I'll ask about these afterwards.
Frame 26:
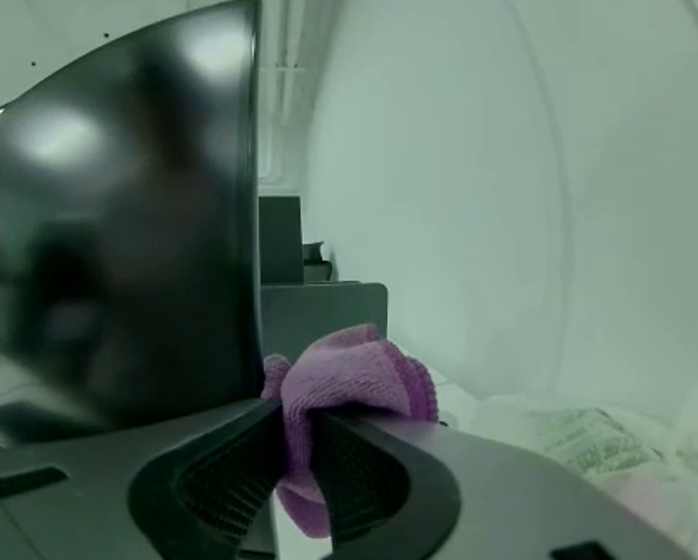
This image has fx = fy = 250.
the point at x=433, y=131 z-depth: 73.8cm.
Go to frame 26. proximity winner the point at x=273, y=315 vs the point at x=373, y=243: The point at x=273, y=315.
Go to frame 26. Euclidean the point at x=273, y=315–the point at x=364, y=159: 114.6cm.
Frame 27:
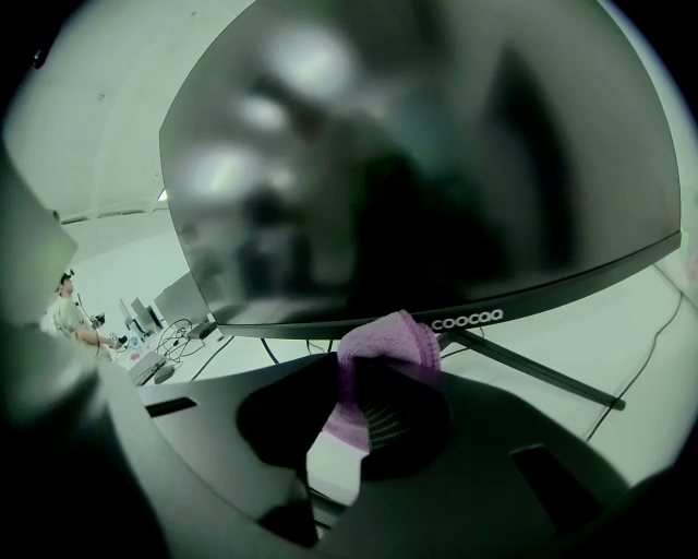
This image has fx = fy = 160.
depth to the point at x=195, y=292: 56.4cm.
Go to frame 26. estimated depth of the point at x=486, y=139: 55.0cm.
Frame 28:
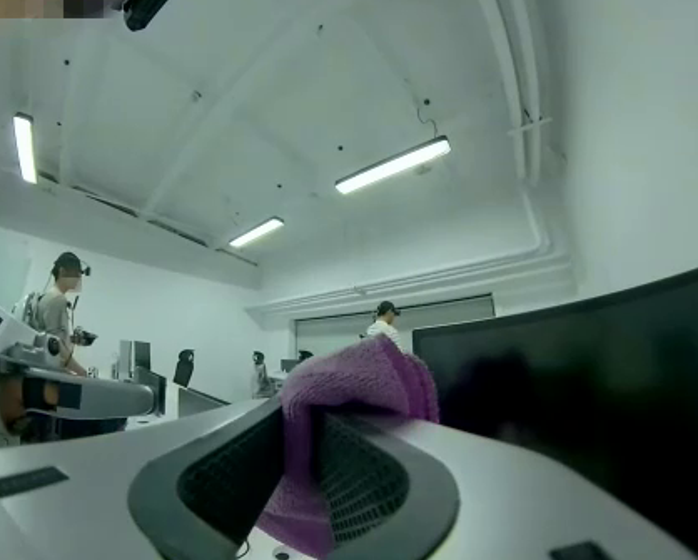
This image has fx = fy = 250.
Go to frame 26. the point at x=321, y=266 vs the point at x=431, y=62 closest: The point at x=431, y=62.
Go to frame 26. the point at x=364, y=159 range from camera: 131.3cm.
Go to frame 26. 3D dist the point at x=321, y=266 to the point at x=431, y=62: 153.7cm.
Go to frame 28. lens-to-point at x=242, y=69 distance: 173.0cm.
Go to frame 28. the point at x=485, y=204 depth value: 324.2cm.
